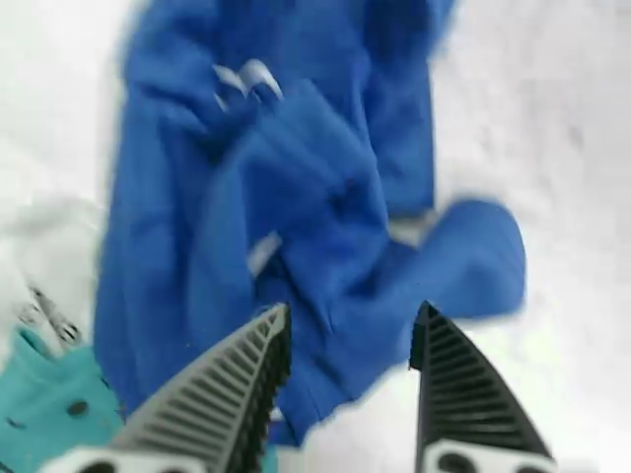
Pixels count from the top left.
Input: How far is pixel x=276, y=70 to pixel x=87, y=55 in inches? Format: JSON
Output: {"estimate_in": 3.6}
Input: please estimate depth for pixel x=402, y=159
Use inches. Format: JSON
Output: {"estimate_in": 7.4}
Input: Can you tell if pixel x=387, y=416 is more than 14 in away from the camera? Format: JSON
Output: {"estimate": false}
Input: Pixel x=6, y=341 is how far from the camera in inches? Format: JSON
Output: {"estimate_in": 9.6}
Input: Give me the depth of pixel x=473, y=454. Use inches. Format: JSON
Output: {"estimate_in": 2.9}
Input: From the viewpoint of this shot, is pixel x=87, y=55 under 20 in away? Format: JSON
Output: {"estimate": true}
